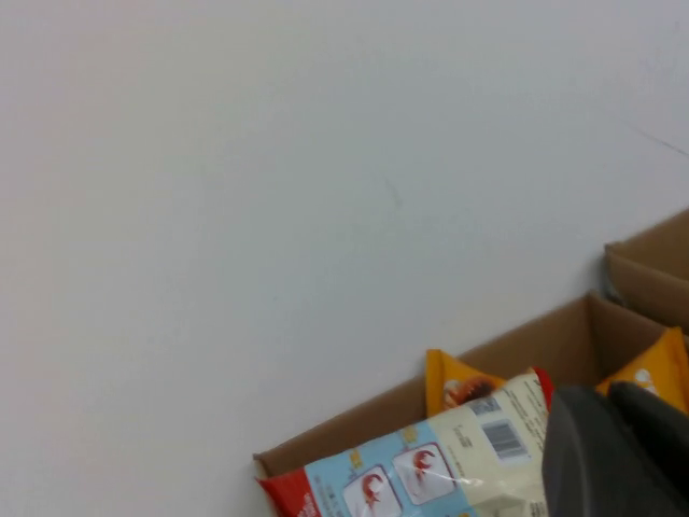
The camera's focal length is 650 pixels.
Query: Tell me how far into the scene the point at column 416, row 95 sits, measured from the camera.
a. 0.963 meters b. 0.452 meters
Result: b
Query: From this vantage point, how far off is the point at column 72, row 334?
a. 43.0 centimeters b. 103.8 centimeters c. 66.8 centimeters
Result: a
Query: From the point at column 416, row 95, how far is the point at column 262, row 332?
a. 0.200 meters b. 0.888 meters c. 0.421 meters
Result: a
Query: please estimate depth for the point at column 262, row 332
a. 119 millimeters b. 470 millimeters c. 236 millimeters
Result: b
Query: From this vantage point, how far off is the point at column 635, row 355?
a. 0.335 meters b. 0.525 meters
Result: b
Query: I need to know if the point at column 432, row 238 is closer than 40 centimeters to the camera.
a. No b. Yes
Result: a
